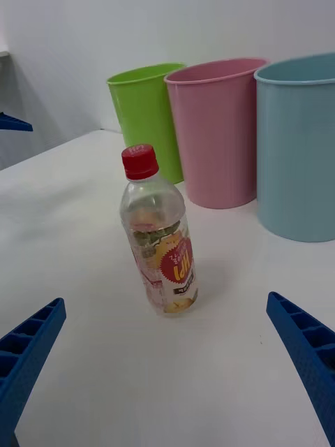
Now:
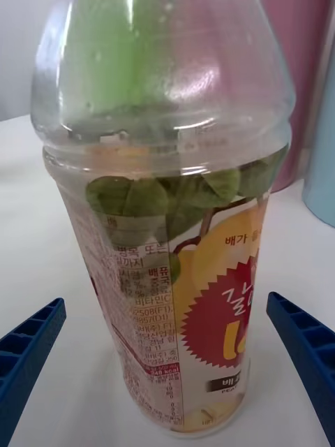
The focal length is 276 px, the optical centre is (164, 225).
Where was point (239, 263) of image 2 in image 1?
[171, 248]
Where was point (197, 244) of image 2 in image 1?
[159, 244]
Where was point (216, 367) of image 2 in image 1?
[174, 282]
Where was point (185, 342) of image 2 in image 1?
[162, 272]
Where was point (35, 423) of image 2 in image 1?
[112, 313]
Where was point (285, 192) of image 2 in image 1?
[248, 205]
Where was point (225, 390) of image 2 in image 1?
[180, 294]
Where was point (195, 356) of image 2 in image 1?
[166, 278]
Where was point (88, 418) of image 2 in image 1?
[132, 311]
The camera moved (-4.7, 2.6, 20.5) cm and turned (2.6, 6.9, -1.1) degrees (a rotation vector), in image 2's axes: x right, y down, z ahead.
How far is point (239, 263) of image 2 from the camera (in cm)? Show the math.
Same point in image 1: (171, 248)
Lens distortion: small
Without the rotation = (171, 248) rotated by (-2.6, -6.9, 1.1) degrees = (137, 261)
Shift in x = 137 - 239 = -102 px
Pixels from centre = 137 - 164 = -27 px
Depth = (focal length * move right - pixels from centre * move ahead) / shift = (276 * (-4.7) - (-27) * 20.5) / (-102) = (-1297.2 - (-553.5)) / (-102) = -743.7 / (-102) = 7.3 cm
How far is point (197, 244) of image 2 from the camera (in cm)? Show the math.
Same point in image 1: (159, 244)
Lens distortion: small
Without the rotation = (159, 244) rotated by (-2.6, -6.9, 1.1) degrees = (125, 256)
Shift in x = 125 - 197 = -72 px
Pixels from centre = 125 - 164 = -39 px
Depth = (focal length * move right - pixels from centre * move ahead) / shift = (276 * (-4.7) - (-39) * 20.5) / (-72) = (-1297.2 - (-799.5)) / (-72) = -497.7 / (-72) = 6.9 cm
